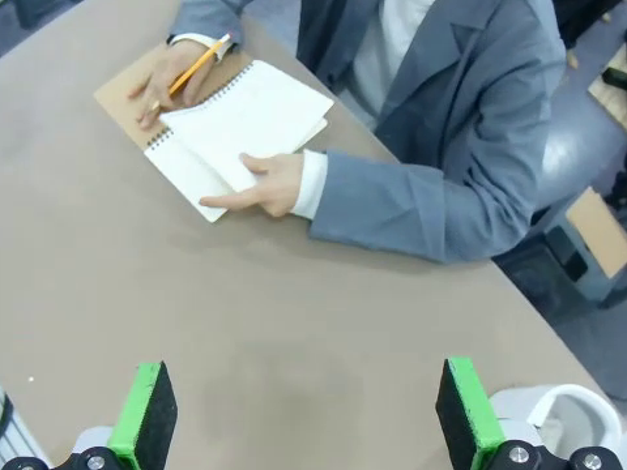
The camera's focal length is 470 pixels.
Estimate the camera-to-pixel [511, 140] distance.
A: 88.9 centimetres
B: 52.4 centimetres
B
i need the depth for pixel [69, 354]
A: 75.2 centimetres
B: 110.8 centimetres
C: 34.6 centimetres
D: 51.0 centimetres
D
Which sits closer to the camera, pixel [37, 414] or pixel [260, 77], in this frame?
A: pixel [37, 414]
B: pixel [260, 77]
A
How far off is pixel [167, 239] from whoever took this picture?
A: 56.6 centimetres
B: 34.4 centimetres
A
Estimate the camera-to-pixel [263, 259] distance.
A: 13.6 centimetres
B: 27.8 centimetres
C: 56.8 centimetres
C
